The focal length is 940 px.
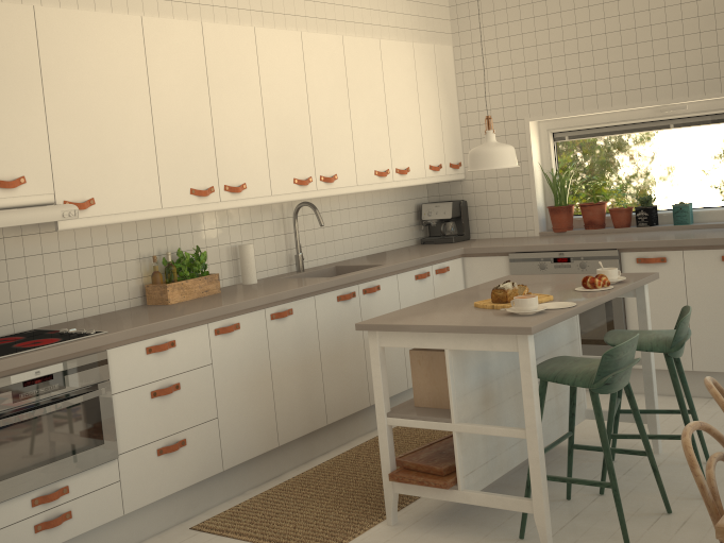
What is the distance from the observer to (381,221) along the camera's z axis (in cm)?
651

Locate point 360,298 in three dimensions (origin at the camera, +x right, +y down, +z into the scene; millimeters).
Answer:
(-8, 148, 5342)

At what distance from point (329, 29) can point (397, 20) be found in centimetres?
77

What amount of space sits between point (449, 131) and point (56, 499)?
155 inches

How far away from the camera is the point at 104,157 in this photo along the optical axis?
415cm

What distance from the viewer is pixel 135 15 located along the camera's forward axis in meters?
4.30

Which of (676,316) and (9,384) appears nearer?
(9,384)

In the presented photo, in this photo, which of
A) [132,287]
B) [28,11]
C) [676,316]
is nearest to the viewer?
[28,11]

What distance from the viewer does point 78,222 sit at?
4.03 metres

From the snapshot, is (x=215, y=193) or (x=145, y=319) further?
(x=215, y=193)

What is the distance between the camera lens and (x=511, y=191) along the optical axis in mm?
6625

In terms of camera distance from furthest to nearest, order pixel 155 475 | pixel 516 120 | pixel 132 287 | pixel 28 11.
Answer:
1. pixel 516 120
2. pixel 132 287
3. pixel 155 475
4. pixel 28 11

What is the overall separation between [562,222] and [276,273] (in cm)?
206

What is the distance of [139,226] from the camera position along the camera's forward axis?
15.6ft

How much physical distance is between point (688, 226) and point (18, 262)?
401cm

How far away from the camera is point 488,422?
4.02m

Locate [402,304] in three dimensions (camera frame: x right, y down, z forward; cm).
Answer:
(24, 20, 569)

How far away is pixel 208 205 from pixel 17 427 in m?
1.58

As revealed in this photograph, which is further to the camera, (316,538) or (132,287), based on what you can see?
(132,287)

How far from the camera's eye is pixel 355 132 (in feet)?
18.8

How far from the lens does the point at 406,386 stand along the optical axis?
5.70 m

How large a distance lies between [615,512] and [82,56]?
2970 mm

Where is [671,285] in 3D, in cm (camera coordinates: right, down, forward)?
(177, 8, 553)
